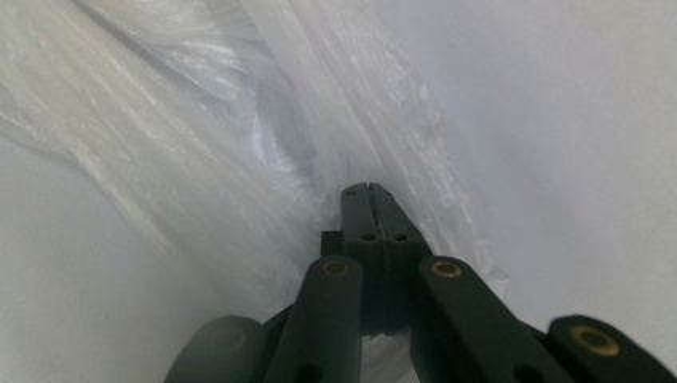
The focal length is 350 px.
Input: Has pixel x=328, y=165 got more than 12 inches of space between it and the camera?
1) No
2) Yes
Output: 1
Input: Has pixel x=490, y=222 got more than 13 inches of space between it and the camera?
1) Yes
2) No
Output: 2
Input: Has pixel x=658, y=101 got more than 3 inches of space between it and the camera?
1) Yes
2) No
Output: 1
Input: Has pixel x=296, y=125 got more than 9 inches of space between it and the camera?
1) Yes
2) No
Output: 2
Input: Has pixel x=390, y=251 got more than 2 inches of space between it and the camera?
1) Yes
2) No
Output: 1
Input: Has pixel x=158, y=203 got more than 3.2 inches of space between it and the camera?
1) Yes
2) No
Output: 1
